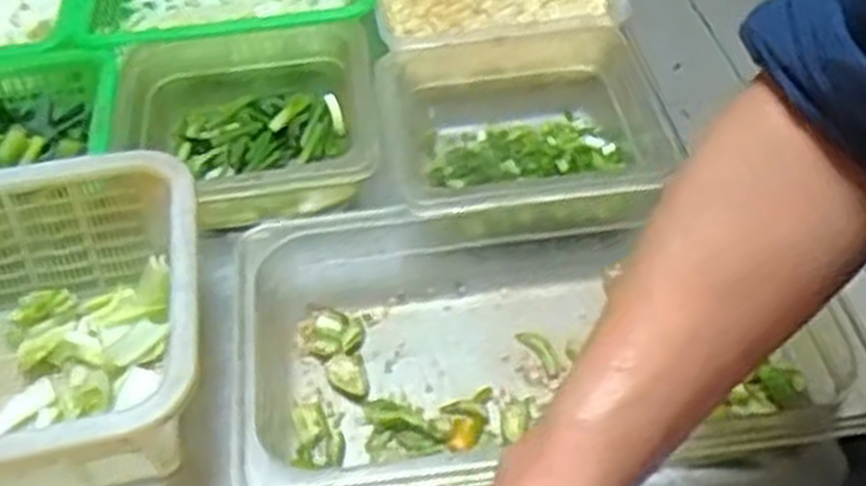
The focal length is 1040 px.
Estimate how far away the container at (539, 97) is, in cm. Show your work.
Endpoints: (385, 141), (663, 107)
Physical size: about 18.2 cm
Size in pixels = sqrt((663 - 385)^2 + (141 - 107)^2) = 280 px
Depth = focal length * physical size / size in pixels = 1040 * 18.2 / 280 = 67.6 cm
